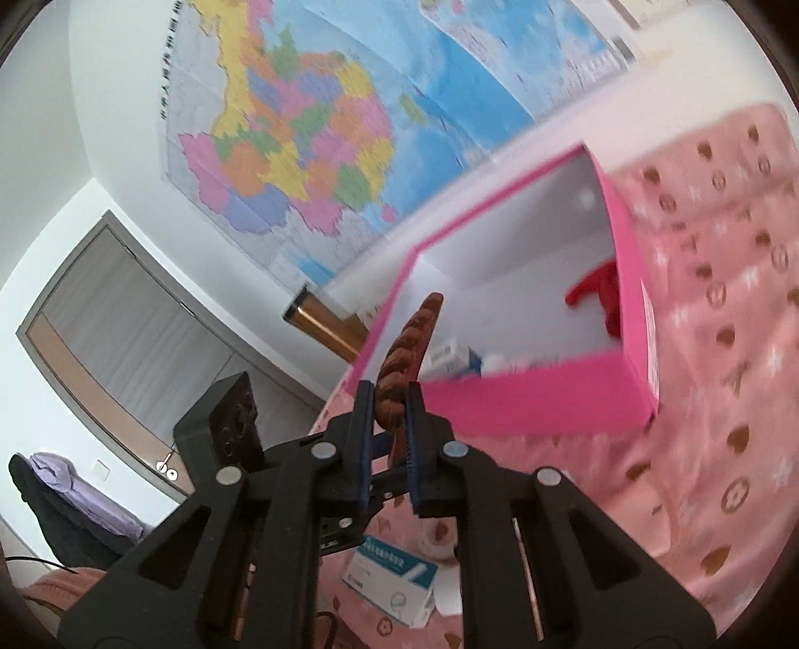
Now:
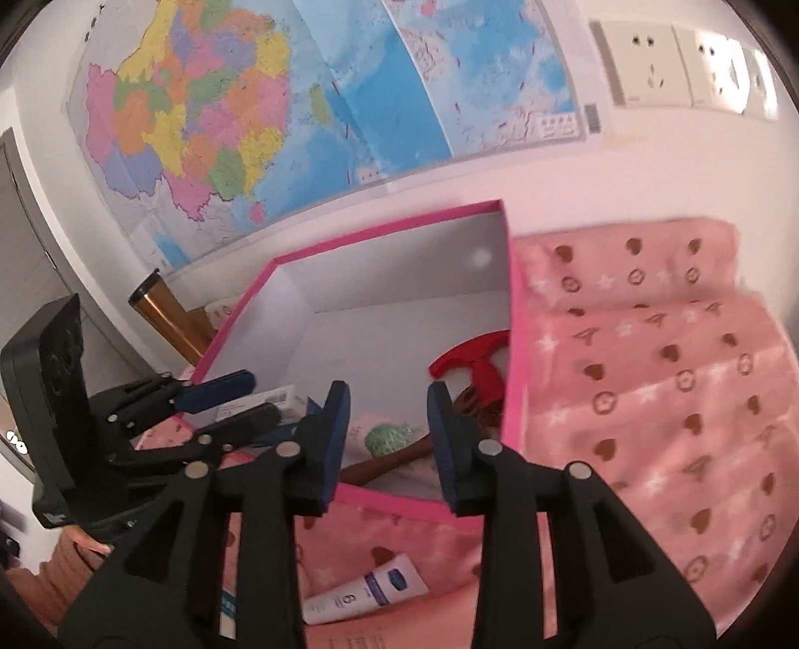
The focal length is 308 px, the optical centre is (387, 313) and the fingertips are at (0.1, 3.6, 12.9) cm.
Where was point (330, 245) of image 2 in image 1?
[459, 224]
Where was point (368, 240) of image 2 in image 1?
[489, 211]
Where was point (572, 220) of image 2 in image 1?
[647, 144]
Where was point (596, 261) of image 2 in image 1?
[679, 175]
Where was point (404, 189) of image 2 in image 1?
[506, 159]
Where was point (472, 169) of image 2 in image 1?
[551, 126]
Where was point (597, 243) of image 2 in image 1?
[674, 158]
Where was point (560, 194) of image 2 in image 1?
[628, 124]
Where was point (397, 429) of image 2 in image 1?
[549, 361]
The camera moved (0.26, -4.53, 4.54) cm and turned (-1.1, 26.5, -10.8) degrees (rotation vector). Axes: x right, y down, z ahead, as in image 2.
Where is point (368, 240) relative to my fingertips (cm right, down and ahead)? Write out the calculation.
Match in image 1: (489, 211)
Lens distortion: too large to triangulate
Depth ≈ 31.9 cm
Right of the camera = (x − centre x) × depth ÷ focal length = (368 − 387) × 31.9 ÷ 308 = -2.0 cm
Down from the camera = (y − centre y) × depth ÷ focal length = (240 − 313) × 31.9 ÷ 308 = -7.6 cm
Offset = (right, down, depth) − fingertips = (-2.0, -7.6, 31.9) − (0.1, 3.6, 12.9) = (-2.1, -11.2, 19.0) cm
Between the fingers? no
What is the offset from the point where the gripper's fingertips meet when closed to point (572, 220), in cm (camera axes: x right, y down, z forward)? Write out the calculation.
Match in image 1: (647, 144)
Lens distortion: too large to triangulate
Depth ≈ 26.1 cm
Right of the camera ≈ 18.8 cm
Down from the camera ≈ -9.4 cm
Offset = (right, down, depth) − fingertips = (18.8, -9.4, 26.1) − (0.1, 3.6, 12.9) = (18.7, -13.0, 13.2) cm
Between the fingers? no
